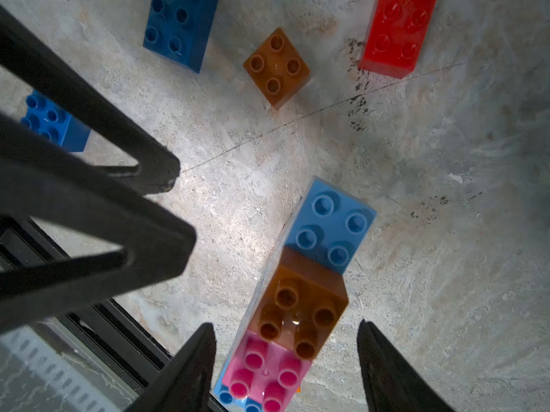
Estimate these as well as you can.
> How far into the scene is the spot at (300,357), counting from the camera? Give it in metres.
Its depth is about 0.093 metres.
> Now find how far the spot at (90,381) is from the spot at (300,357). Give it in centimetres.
27.4 centimetres or so.
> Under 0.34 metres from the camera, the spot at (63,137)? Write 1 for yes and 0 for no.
1
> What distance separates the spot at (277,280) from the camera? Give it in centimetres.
Looks like 9.2 centimetres.
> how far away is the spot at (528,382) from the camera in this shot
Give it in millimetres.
I'd say 196 millimetres.
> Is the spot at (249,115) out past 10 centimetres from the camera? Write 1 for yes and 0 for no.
1
